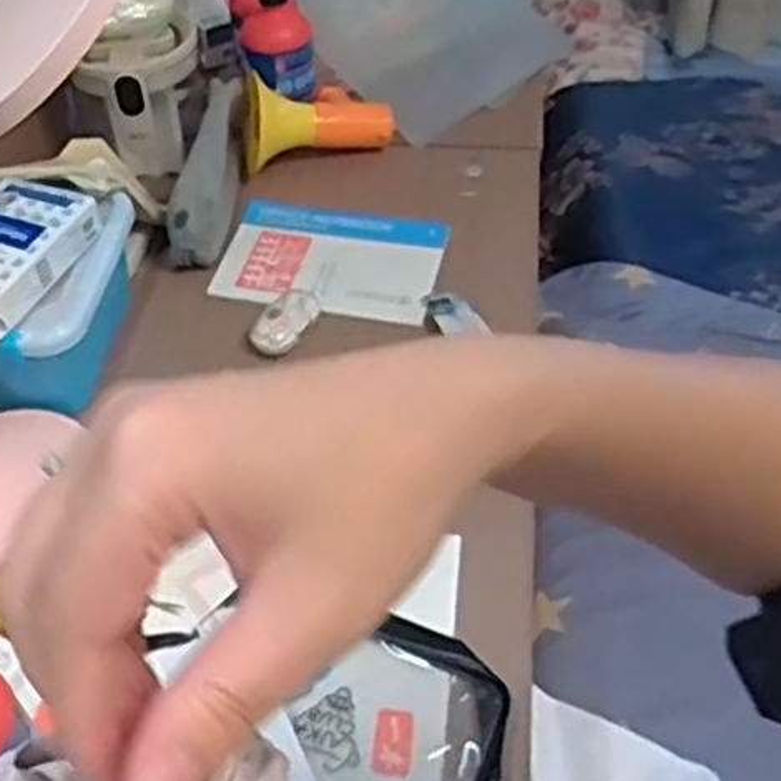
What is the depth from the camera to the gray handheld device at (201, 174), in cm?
98.6
